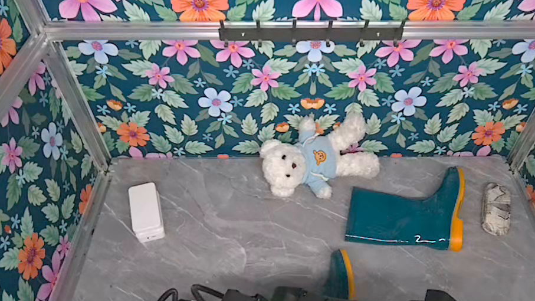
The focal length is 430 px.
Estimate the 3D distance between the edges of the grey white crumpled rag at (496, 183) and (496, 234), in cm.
14.6
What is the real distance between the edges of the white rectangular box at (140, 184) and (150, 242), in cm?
15.9
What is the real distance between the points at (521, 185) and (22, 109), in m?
1.276
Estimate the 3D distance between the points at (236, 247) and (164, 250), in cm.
17.3
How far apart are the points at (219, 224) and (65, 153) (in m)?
0.426
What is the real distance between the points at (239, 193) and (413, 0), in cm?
61.5
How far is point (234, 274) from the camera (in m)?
1.007
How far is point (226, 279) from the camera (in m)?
0.992
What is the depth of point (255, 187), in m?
1.170
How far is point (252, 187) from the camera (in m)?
1.170
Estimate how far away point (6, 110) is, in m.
0.874
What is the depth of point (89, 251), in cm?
104.8
